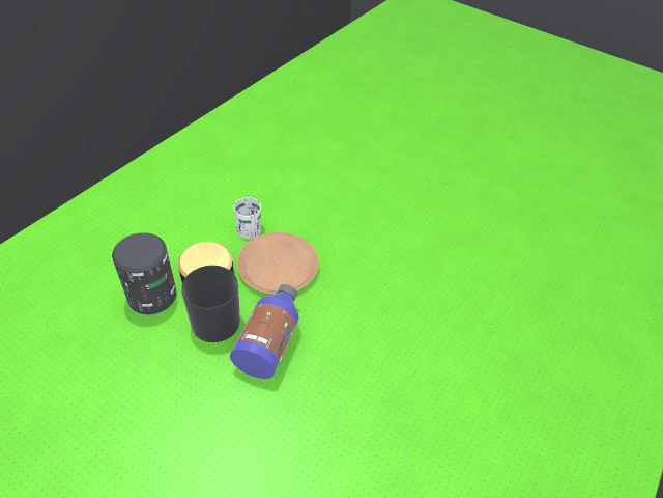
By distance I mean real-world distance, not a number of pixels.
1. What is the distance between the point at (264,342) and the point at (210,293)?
0.15 m
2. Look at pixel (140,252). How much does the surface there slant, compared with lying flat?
0 deg
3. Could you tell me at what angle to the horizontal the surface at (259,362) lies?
89 deg
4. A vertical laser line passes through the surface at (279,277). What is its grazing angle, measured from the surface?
90 deg
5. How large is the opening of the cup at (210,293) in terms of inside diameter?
0.07 m
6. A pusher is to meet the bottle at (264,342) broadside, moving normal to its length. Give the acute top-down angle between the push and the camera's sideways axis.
14 deg
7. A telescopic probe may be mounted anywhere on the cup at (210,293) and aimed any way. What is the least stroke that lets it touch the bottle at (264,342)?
0.02 m
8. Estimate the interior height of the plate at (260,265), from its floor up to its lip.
0.01 m
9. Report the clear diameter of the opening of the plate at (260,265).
0.13 m
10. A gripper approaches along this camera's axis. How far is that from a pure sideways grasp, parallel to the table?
48 deg
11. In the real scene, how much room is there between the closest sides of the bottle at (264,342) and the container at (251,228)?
0.14 m
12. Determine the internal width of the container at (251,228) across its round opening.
0.04 m
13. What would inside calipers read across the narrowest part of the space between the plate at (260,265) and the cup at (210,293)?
0.04 m
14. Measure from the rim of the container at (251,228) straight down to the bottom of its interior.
0.05 m
